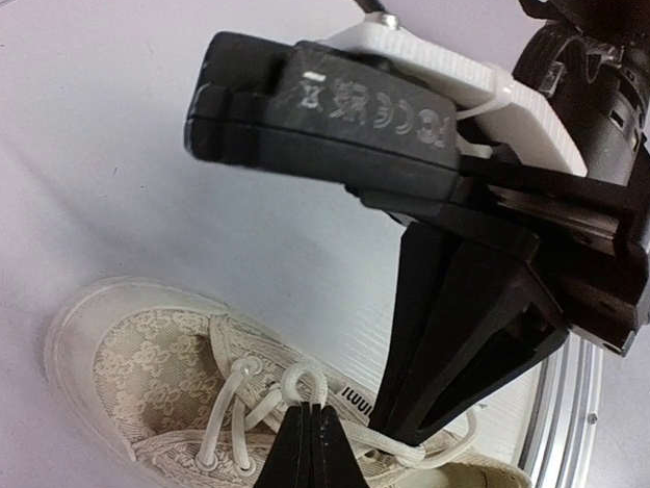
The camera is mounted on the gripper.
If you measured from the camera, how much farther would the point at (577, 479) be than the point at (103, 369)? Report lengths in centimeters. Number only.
9.9
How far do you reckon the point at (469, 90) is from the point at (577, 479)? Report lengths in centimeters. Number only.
35.1
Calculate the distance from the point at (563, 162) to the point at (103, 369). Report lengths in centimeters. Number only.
16.9
